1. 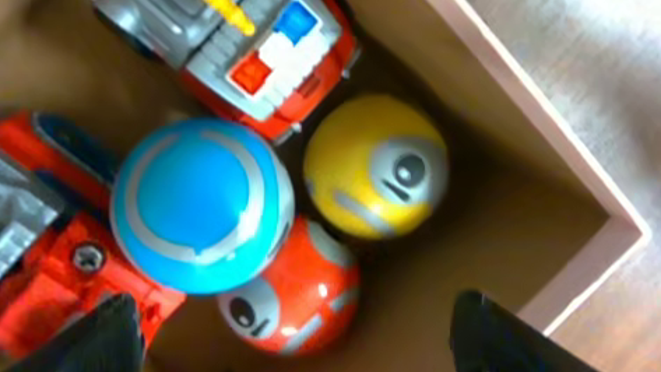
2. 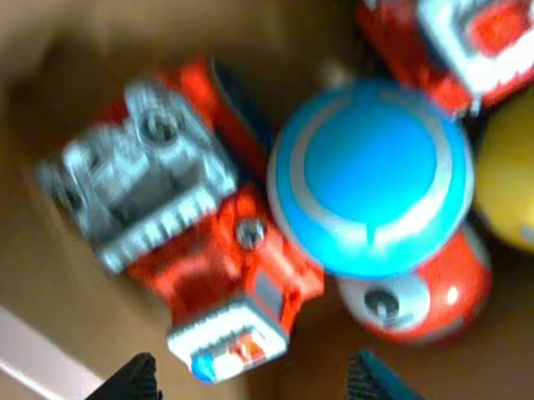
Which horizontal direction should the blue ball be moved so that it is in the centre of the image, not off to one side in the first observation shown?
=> Right.
